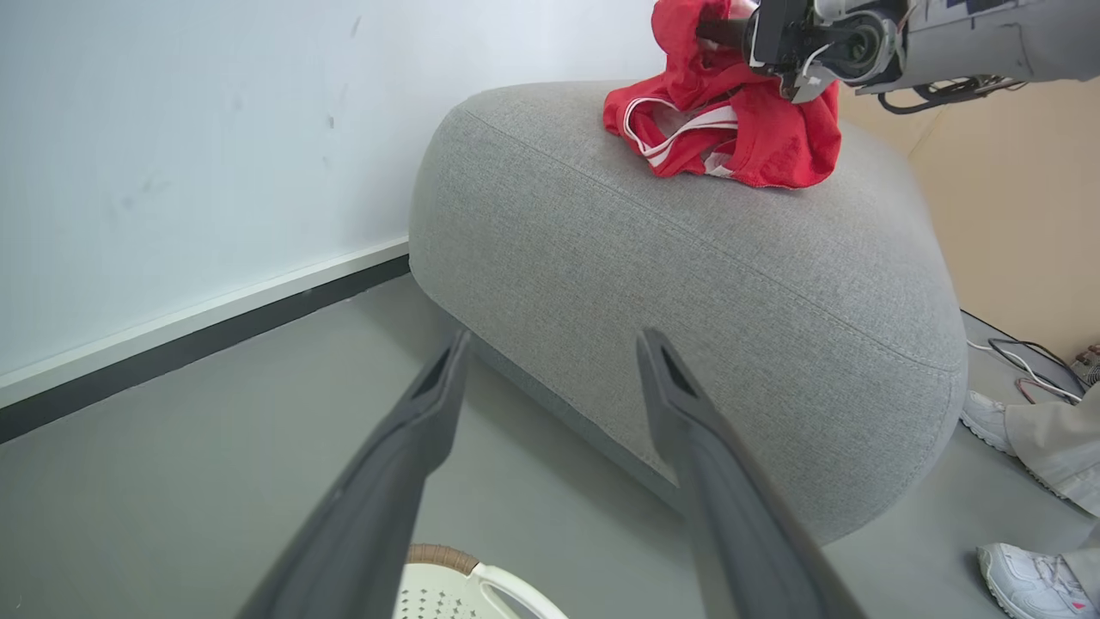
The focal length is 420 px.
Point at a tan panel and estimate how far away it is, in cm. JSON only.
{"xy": [987, 215], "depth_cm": 108.3}
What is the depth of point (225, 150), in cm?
37.5
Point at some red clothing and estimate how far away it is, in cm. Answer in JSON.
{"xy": [740, 128], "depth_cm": 32.1}
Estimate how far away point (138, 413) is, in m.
0.399
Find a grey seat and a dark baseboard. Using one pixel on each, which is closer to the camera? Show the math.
Grey seat: at (688, 284), depth: about 32.6 cm
Dark baseboard: at (216, 335), depth: about 46.6 cm
Comparison: 32.6 < 46.6
Closer: grey seat
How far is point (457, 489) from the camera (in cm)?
44.8
